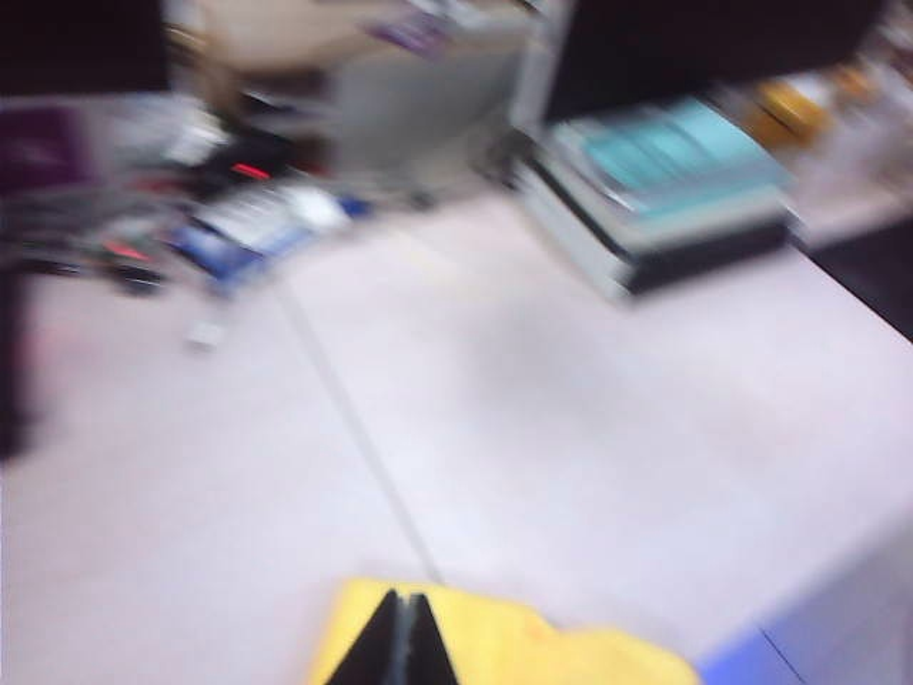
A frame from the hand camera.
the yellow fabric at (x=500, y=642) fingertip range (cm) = 37.1
